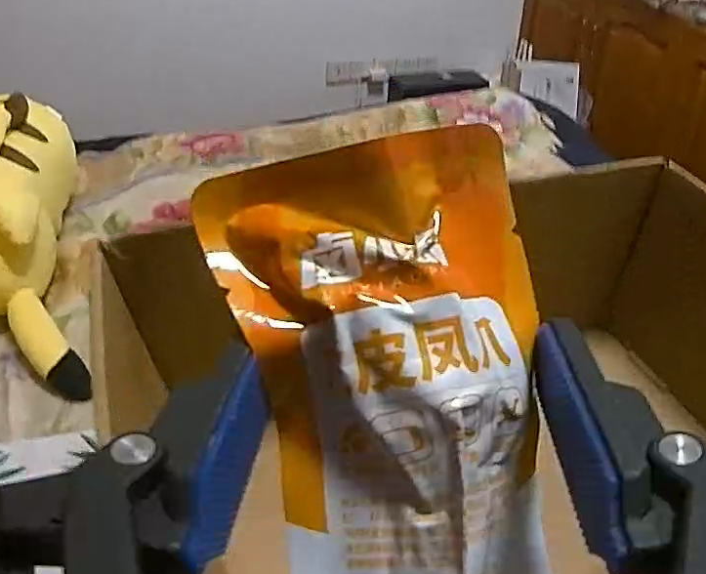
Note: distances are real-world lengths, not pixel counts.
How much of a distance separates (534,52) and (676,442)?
7.251 ft

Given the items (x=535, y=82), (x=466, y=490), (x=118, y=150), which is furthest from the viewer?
(x=535, y=82)

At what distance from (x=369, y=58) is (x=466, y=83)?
1.174 ft

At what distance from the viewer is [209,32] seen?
1.71m

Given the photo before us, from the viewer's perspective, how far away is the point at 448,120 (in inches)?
47.38

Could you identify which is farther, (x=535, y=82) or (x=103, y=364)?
(x=535, y=82)

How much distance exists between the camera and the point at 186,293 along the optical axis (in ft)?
0.82

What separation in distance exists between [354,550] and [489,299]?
0.06 metres

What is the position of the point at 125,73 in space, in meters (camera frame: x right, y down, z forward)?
(-0.724, -0.632, 1.692)

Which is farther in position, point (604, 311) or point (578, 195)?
point (604, 311)

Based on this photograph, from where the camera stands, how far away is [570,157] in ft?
3.84

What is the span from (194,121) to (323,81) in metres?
0.46

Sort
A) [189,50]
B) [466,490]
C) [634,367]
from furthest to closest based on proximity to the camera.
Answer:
[189,50]
[634,367]
[466,490]

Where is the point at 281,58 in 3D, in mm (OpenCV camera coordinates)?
(-243, -736, 1848)

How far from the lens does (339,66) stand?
6.344ft

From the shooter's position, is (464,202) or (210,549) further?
(464,202)

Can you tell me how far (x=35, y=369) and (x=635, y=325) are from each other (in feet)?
2.07

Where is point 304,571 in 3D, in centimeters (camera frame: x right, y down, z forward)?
(-1.1, 5.9, 11.4)

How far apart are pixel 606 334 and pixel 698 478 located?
32.5cm

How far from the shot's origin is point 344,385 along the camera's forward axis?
109 mm

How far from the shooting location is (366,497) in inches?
4.42

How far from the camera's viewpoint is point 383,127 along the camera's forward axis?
3.800 ft

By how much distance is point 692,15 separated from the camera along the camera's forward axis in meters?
1.35
